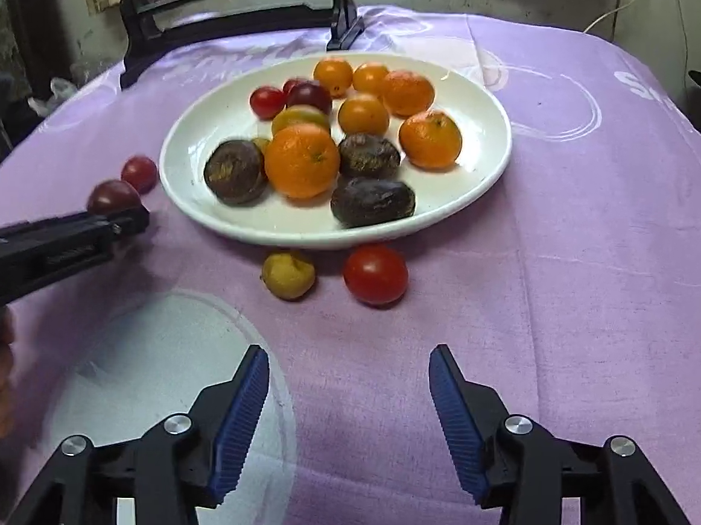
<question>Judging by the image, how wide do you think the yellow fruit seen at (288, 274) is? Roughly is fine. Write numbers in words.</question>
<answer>Three centimetres.</answer>
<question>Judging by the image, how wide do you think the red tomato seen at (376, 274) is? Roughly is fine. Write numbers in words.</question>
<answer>Three centimetres.</answer>
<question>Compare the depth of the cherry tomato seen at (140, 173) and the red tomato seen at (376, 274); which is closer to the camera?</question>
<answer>The red tomato.</answer>
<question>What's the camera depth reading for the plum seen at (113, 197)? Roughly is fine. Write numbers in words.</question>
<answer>Twenty centimetres.</answer>
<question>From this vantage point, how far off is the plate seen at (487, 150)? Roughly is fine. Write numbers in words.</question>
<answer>Twenty-four centimetres.</answer>
